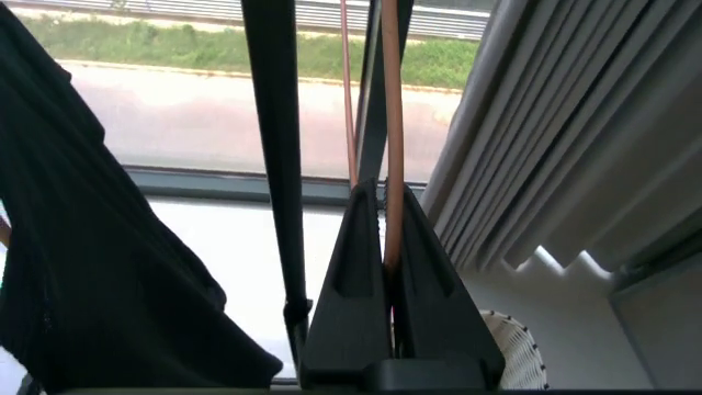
camera depth of the point at <65, 241>: 29.3cm
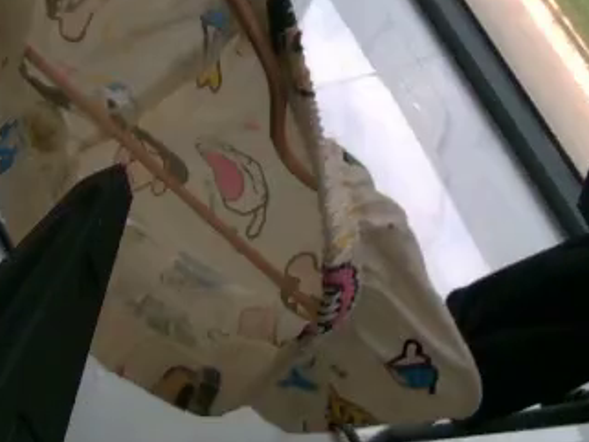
camera depth of the point at <536, 200>: 101.1cm
